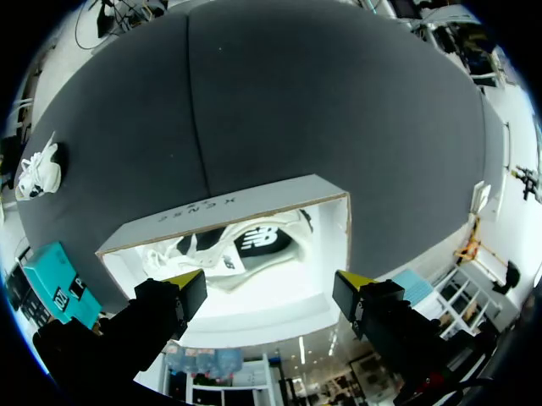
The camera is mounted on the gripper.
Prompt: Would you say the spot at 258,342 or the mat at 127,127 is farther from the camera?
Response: the spot at 258,342

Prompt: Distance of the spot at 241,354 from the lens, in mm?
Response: 1719mm

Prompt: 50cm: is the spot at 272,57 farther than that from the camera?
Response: no

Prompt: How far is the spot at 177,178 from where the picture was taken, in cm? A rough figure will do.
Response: 25cm

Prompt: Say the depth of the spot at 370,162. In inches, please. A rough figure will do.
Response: 11in

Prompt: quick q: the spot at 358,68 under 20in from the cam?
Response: yes

